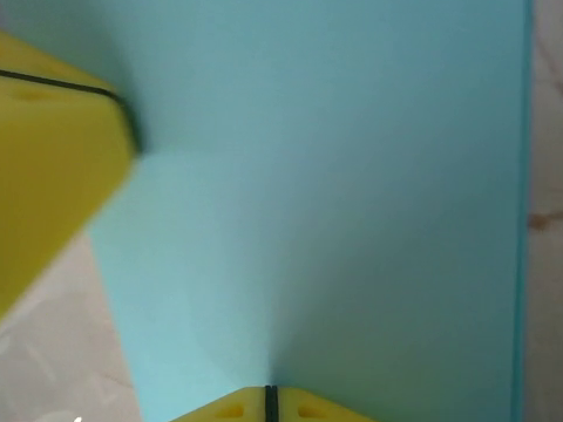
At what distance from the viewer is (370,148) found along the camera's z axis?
0.201ft

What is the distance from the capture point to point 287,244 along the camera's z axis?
3.00 inches

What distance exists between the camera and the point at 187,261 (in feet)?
0.309

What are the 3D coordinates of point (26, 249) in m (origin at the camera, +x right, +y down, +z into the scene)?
(-0.039, 0.006, 0.069)

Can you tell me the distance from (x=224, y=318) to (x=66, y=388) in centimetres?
11.7

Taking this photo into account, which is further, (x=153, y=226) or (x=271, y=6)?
(x=153, y=226)

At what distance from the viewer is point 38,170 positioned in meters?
0.068

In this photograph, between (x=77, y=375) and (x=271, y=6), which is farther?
(x=77, y=375)

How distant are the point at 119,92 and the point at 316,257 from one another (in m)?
0.048

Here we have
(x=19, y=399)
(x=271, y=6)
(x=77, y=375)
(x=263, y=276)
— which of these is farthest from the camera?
(x=19, y=399)

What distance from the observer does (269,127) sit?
70 millimetres

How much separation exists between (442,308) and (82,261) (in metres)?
0.096

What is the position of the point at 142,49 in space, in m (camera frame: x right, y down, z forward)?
(-0.024, -0.027, 0.079)

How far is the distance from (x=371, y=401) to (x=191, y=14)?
6.9 centimetres

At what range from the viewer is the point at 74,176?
7.4 cm

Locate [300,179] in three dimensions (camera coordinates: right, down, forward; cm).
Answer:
(0.3, -0.5, 7.0)

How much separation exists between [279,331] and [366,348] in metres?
0.018

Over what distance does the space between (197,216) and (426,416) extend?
53 millimetres

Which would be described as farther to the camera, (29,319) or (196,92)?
(29,319)

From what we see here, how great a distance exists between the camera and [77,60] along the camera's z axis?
9.0 cm

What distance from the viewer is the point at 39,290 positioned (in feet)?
0.488

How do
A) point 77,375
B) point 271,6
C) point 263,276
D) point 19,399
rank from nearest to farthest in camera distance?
1. point 271,6
2. point 263,276
3. point 77,375
4. point 19,399

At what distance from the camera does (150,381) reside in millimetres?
126
